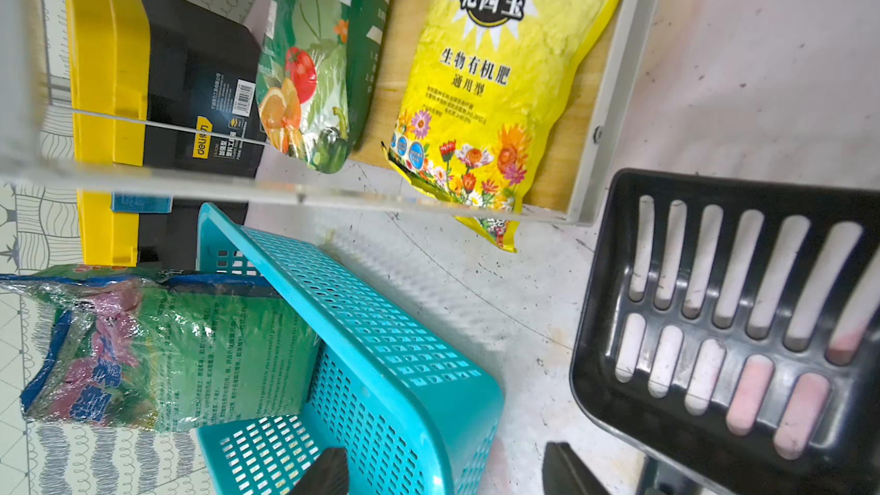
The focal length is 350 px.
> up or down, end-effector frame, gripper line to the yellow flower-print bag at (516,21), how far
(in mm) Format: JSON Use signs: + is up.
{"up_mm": 110}
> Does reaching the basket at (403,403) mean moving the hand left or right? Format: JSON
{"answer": "left"}
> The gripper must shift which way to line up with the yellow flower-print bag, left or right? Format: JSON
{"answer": "right"}
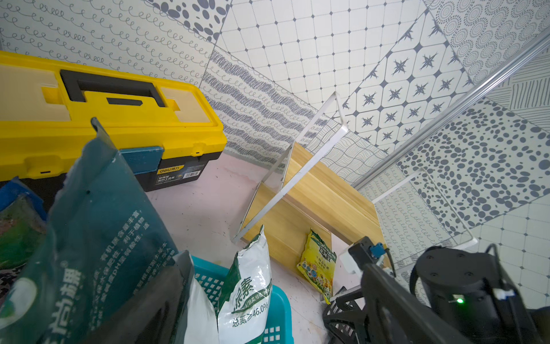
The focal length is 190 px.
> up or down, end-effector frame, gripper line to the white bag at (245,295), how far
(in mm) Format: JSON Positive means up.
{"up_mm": -178}
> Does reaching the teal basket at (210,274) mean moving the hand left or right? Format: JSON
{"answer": "left"}
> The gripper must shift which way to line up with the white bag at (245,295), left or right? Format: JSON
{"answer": "left"}
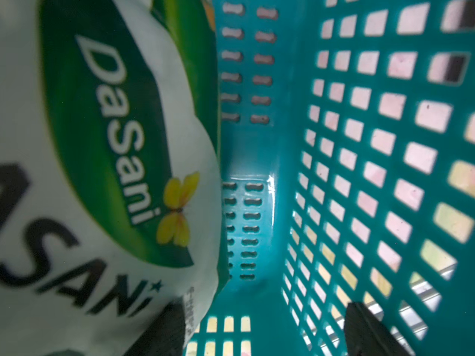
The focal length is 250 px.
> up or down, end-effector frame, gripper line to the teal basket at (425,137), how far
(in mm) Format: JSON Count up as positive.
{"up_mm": 60}
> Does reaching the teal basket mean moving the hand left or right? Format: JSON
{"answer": "right"}
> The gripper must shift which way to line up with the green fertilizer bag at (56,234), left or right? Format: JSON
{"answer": "left"}
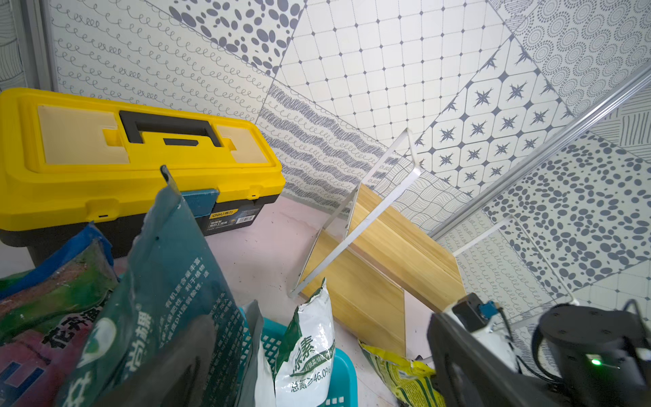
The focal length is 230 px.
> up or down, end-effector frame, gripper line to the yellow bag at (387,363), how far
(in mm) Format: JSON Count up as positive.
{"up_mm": -341}
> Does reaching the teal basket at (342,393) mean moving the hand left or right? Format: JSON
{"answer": "right"}
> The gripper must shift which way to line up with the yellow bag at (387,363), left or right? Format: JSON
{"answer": "right"}
